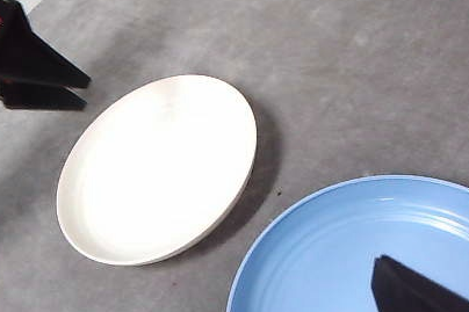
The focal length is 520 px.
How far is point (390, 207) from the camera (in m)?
0.353
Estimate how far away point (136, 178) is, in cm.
49.0
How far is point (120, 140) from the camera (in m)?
0.523
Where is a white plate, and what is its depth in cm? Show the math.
Pixel: (156, 172)
Endpoints: (77, 250), (237, 90)
Span in the image = √((237 − 77)² + (250 − 90)²) = 226 px
True span ≈ 19.6 cm
Depth = focal length × true span ÷ span in the image = 520 × 19.6 ÷ 226 = 45.1 cm
